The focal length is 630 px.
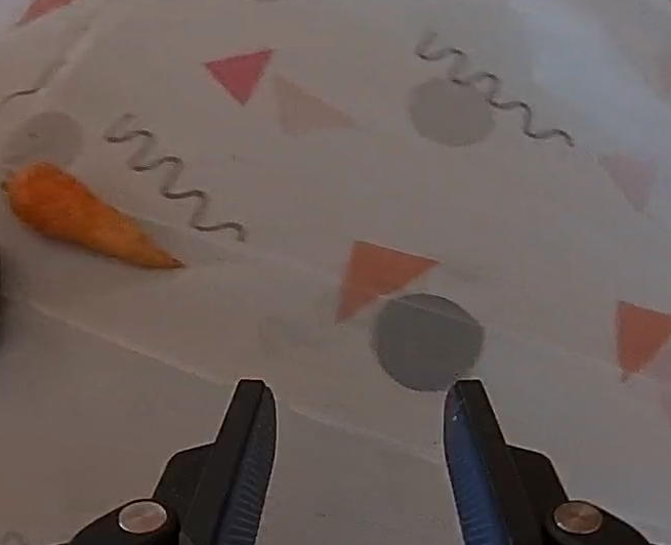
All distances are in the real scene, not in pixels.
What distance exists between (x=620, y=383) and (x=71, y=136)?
201mm

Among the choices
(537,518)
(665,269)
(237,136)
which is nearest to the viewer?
(537,518)

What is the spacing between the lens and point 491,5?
23.0 cm

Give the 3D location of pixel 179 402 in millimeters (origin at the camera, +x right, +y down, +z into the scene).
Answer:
(-43, 36, 169)

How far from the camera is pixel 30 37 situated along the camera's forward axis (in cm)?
23.1

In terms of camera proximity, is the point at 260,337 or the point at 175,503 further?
the point at 260,337

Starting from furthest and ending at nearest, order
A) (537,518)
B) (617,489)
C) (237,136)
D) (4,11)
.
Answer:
(4,11) > (237,136) > (617,489) > (537,518)

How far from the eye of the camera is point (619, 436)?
164 mm

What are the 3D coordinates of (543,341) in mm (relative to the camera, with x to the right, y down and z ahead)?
(61, 21, 178)

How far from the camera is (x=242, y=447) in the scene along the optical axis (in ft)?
0.32

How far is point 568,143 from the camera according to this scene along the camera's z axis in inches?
8.29

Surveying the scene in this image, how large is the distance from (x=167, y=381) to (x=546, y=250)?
12.2 centimetres

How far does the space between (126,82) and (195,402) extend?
0.410ft

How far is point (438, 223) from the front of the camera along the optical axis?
0.643ft

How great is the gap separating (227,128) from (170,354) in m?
0.08

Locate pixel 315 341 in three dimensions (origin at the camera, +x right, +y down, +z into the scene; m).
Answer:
(-0.006, 0.020, 0.178)

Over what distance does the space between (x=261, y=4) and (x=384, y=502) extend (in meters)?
0.19

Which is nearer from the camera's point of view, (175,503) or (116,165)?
(175,503)

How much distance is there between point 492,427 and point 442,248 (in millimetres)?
97

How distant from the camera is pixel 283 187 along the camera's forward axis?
0.20m

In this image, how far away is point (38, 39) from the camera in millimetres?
231

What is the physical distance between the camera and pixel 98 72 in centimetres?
22.3
